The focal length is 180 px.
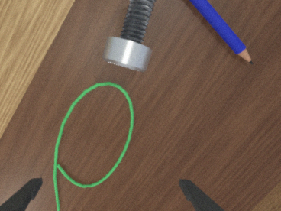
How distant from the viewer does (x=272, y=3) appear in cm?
18.6

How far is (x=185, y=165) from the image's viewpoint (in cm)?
20.8

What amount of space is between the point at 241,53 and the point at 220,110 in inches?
2.14

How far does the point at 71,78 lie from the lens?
6.52 inches

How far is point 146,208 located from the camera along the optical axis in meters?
0.213

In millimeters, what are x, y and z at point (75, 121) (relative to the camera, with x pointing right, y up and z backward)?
(-68, -17, -175)

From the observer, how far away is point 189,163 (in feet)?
0.684

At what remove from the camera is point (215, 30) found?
182 mm

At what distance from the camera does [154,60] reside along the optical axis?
177mm

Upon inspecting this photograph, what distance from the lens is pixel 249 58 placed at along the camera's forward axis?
18.7 cm

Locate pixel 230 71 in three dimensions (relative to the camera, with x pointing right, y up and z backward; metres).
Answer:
(0.083, 0.031, -0.193)

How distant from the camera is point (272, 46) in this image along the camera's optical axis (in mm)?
195

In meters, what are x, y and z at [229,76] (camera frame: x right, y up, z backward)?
(0.082, 0.027, -0.194)
